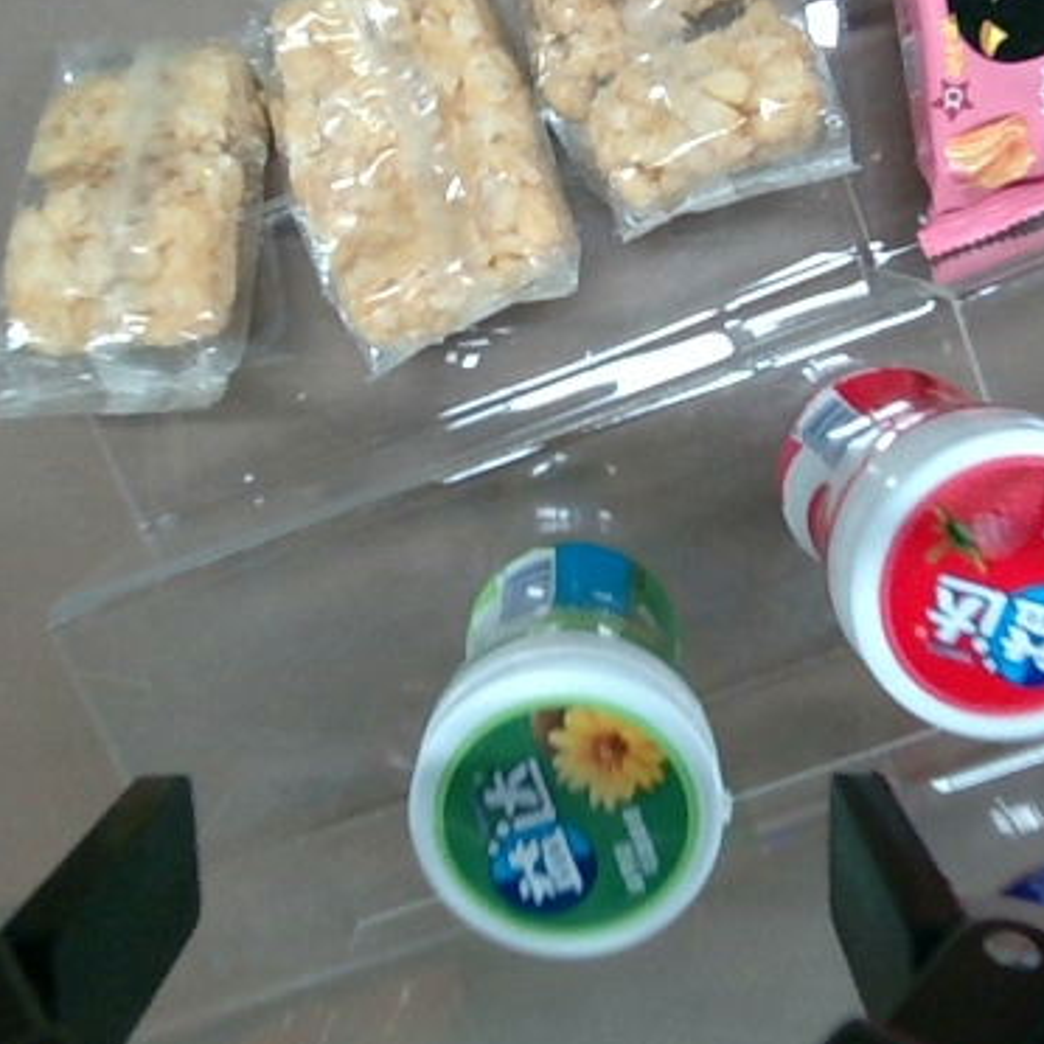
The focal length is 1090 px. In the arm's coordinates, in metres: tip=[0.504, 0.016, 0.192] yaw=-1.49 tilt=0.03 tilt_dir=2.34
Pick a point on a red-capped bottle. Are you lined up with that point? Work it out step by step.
Red-capped bottle: pixel (994, 571)
Where the gripper would land: (537, 705)
Error right in the picture ~ 0.076 m
Error up in the picture ~ 0.022 m
Picture right, in the arm's axes = (cos(yaw), sin(yaw)) = (cos(-1.49), sin(-1.49)) = (0.081, -0.997)
Picture up, in the arm's axes = (-sin(yaw), cos(yaw)) = (0.997, 0.081)
Move = error right * picture right + error up * picture up = 0.076 * (0.081, -0.997) + 0.022 * (0.997, 0.081) = (0.028, -0.074) m
Goal = tip + move = (0.504, 0.016) + (0.028, -0.074) = (0.532, -0.058) m
Distance to move = sqrt(0.028**2 + (-0.074)**2) = 0.079 m
Lined up (within 0.02 m)? 0.079 >= 0.02, so no
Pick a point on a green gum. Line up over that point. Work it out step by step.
Green gum: pixel (565, 801)
Where the gripper would land: (537, 705)
Error right in the picture ~ 0.004 m
Error up in the picture ~ -0.017 m
Picture right, in the arm's axes = (cos(yaw), sin(yaw)) = (cos(-1.49), sin(-1.49)) = (0.081, -0.997)
Picture up, in the arm's axes = (-sin(yaw), cos(yaw)) = (0.997, 0.081)
Move = error right * picture right + error up * picture up = 0.004 * (0.081, -0.997) + (-0.017) * (0.997, 0.081) = (-0.017, -0.005) m
Goal = tip + move = (0.504, 0.016) + (-0.017, -0.005) = (0.487, 0.011) m
Distance to move = sqrt((-0.017)**2 + (-0.005)**2) = 0.018 m
Lined up before the move (within 0.02 m)? 0.018 < 0.02, so yes
